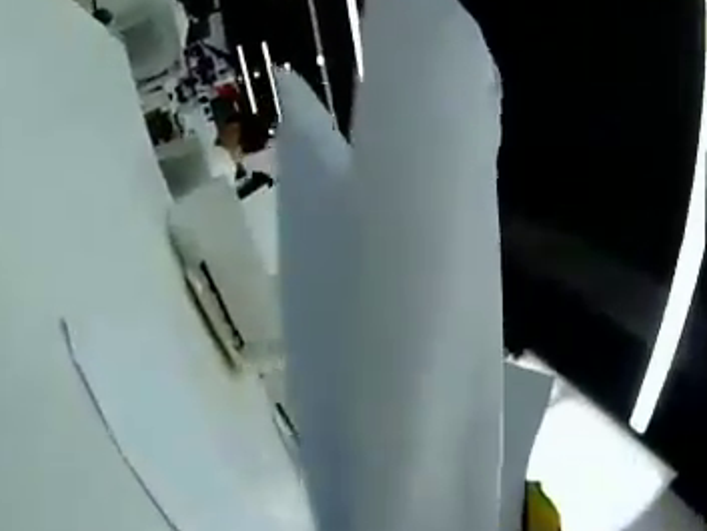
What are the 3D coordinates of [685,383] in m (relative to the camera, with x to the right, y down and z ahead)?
(2.130, 0.691, 2.029)

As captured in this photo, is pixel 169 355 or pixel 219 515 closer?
pixel 219 515

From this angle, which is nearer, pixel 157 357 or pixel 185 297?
pixel 157 357

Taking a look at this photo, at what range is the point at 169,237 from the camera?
730 mm

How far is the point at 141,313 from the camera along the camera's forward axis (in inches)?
14.27

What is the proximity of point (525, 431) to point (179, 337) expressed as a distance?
0.402 metres

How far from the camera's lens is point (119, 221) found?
0.402 metres

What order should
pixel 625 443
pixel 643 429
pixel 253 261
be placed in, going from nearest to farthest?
1. pixel 253 261
2. pixel 643 429
3. pixel 625 443

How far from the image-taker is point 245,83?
6.481m

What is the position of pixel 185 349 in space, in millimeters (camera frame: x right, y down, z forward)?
(-208, 93, 481)

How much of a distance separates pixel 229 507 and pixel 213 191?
62.2 centimetres

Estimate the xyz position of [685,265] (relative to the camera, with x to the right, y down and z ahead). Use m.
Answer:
(1.538, -0.069, 1.544)

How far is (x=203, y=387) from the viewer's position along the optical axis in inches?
18.81

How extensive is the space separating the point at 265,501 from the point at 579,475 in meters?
2.778

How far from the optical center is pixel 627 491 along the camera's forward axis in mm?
2109

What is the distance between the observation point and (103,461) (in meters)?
0.163

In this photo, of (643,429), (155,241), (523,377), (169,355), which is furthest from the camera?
(643,429)

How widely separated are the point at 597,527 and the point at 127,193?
2.920 m

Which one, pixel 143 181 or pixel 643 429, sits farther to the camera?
pixel 643 429

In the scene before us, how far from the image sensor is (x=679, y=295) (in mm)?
1625

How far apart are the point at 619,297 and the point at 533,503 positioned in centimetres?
281.1

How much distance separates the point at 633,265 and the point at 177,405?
2775 millimetres

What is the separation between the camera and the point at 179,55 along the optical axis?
6.656 feet
